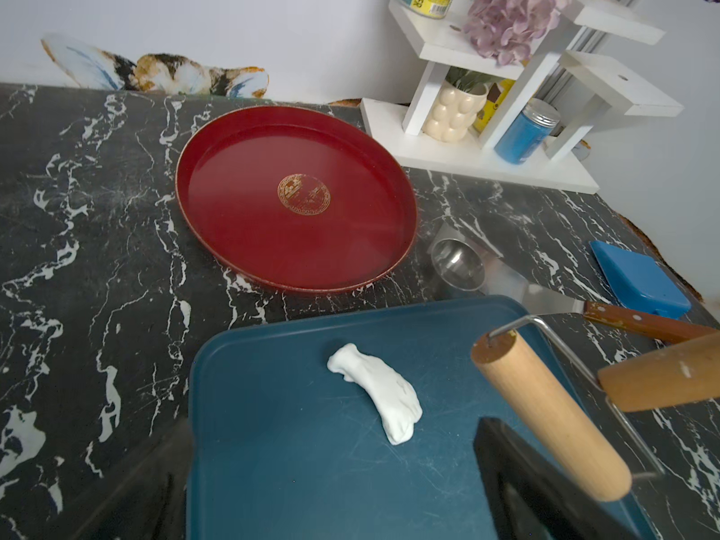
How far away from the viewer does the wooden roller at (x=505, y=358) sit (inches)? Answer in JSON. -> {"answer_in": 5.7}
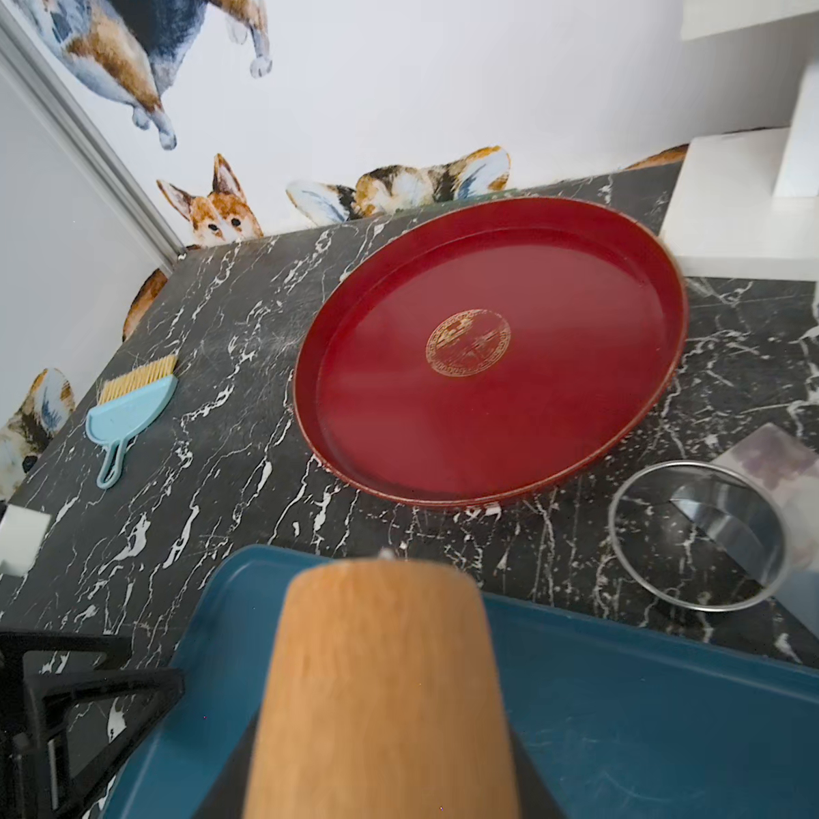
How far away from the viewer does the red plate at (x=492, y=351) sit (inches)? Answer in JSON. -> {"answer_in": 14.6}
